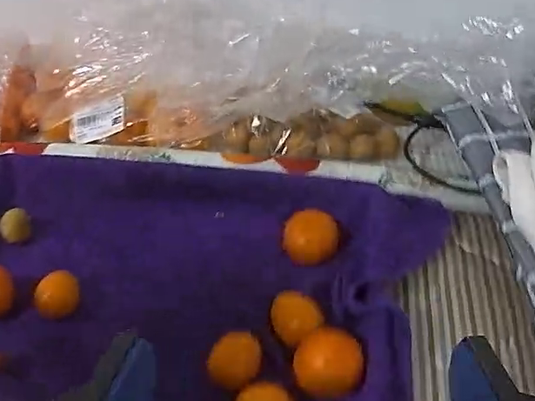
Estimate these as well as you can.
[request] How wide does the lone orange measure?
[1] 0.194 metres [2] 0.042 metres [3] 0.070 metres [4] 0.117 metres
[reply] [2] 0.042 metres
[request] camera to the lone orange distance pls
[1] 0.777 metres [2] 0.377 metres
[reply] [2] 0.377 metres
